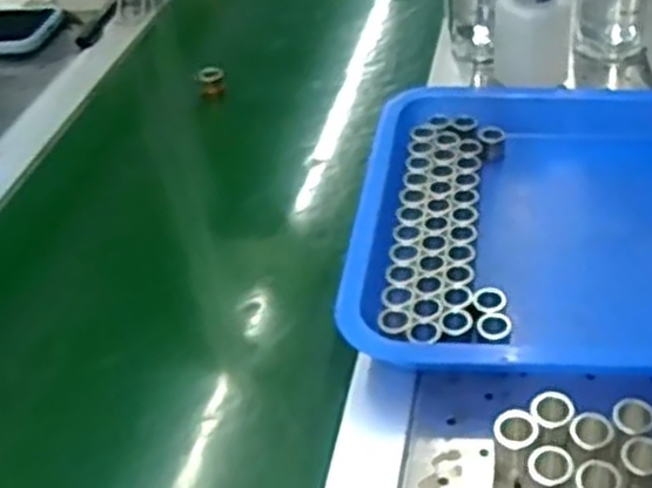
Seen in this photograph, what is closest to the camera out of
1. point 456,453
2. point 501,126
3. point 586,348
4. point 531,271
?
point 456,453

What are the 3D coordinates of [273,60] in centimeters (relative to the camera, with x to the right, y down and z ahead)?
(-5.8, -20.7, 103.4)

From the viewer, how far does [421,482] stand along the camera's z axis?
1.574ft

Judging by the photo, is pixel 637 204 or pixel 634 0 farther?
pixel 634 0

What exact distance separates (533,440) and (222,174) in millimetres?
688

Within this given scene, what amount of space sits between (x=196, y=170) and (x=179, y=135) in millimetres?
46

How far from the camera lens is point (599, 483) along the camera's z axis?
43.8 cm

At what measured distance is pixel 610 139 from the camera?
68.4 cm

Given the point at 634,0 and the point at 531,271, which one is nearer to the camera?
the point at 531,271

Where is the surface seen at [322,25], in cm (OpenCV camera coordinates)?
(-0.4, -24.5, 101.5)

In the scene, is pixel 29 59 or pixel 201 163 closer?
pixel 29 59

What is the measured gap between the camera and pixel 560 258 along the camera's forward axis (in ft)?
1.976

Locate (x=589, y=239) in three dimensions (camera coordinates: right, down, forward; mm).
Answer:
(182, -2, 610)

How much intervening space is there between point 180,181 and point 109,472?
0.591 metres

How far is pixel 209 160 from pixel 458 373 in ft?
1.991

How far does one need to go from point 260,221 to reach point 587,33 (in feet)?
1.525

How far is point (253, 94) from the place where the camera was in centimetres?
104.9

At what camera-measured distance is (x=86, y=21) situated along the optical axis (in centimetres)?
96.8

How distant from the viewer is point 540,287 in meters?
0.585

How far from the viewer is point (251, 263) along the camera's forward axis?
44.36 inches

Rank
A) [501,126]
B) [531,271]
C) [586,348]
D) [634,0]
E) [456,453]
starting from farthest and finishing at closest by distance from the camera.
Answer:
1. [634,0]
2. [501,126]
3. [531,271]
4. [586,348]
5. [456,453]

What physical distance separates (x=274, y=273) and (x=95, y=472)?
614 millimetres

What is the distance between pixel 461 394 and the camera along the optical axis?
524 millimetres
